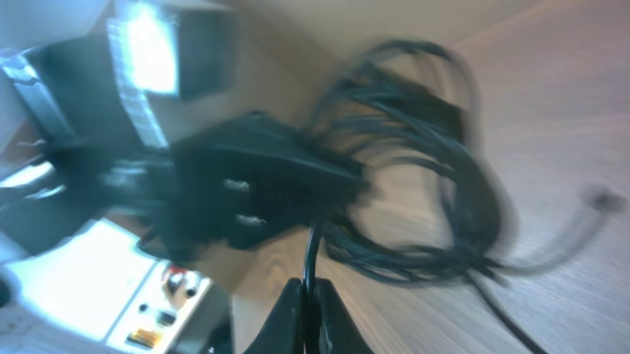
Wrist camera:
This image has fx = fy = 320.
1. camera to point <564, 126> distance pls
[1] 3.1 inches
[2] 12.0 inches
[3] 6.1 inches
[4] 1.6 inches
2
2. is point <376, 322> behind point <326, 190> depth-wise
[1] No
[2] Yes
2
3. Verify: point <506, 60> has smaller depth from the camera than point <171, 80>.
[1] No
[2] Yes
1
